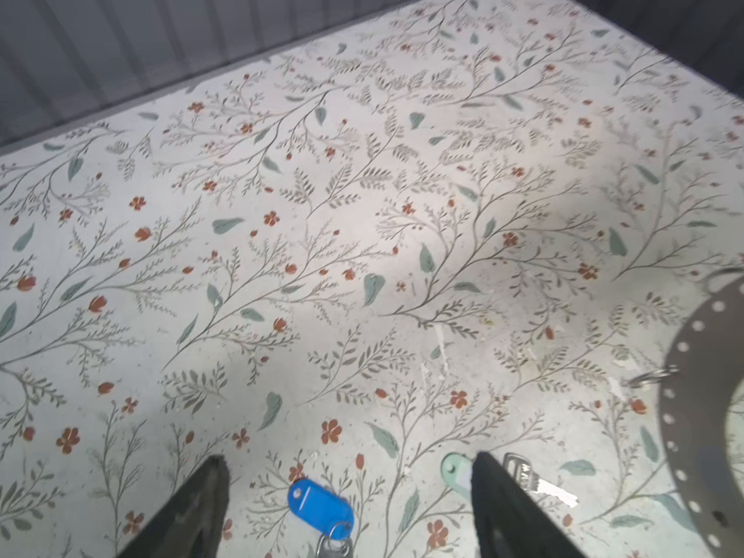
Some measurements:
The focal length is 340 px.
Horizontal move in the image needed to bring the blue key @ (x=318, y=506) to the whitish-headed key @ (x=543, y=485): right.
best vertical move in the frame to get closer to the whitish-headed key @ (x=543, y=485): down
